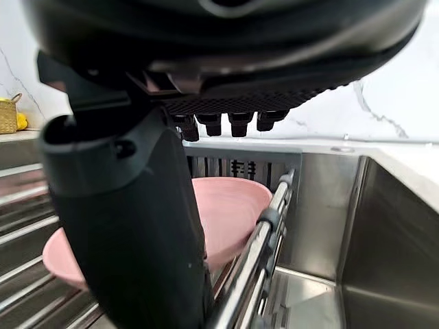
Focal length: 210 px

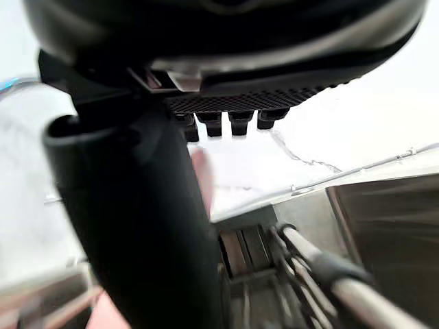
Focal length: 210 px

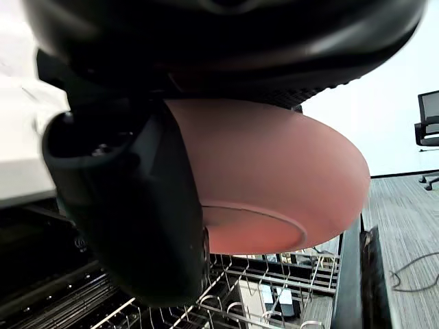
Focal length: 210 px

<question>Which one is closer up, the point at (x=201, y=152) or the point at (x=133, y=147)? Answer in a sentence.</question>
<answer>The nearer to the camera, of the point at (x=201, y=152) and the point at (x=133, y=147), is the point at (x=133, y=147).</answer>
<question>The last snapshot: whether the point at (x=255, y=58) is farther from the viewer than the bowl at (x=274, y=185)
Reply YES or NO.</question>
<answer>NO</answer>
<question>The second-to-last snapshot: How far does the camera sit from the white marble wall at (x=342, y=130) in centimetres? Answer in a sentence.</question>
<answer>The range from the camera to the white marble wall at (x=342, y=130) is 40 centimeters.</answer>
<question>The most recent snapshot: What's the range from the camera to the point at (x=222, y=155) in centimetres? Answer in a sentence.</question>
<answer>The camera's distance to the point at (x=222, y=155) comes out to 7 centimeters.</answer>
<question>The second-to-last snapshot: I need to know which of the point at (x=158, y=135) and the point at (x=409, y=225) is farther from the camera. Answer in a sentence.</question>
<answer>Looking at the point at (x=158, y=135) and the point at (x=409, y=225), the one further back is the point at (x=409, y=225).</answer>
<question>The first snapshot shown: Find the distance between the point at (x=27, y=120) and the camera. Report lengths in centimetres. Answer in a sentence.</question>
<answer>The point at (x=27, y=120) appears at a camera distance of 79 centimeters.</answer>
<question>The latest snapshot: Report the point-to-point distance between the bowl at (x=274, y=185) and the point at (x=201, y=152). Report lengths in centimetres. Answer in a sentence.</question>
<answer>The 3D distance between the bowl at (x=274, y=185) and the point at (x=201, y=152) comes to 3 centimeters.</answer>
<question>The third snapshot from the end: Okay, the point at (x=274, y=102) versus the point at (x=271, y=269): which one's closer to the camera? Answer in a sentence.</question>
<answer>In the depth comparison of the point at (x=274, y=102) and the point at (x=271, y=269), the closer one is the point at (x=274, y=102).</answer>
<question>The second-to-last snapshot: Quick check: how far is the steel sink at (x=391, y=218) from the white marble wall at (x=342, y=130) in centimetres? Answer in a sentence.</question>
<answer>The vector from the steel sink at (x=391, y=218) to the white marble wall at (x=342, y=130) has a length of 32 centimeters.</answer>
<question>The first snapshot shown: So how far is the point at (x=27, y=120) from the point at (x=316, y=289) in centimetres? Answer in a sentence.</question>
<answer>The distance separating the point at (x=27, y=120) and the point at (x=316, y=289) is roughly 109 centimeters.</answer>
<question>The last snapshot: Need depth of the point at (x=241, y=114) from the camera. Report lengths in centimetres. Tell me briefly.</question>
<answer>The depth at the point at (x=241, y=114) is 7 centimeters.</answer>
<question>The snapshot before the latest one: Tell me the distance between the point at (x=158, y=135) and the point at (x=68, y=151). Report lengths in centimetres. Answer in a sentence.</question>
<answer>As the crow flies, the point at (x=158, y=135) to the point at (x=68, y=151) is 2 centimeters.</answer>
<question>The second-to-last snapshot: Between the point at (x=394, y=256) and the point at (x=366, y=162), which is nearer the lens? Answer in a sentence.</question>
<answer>Of the point at (x=366, y=162) and the point at (x=394, y=256), nearest the camera position is the point at (x=394, y=256).</answer>
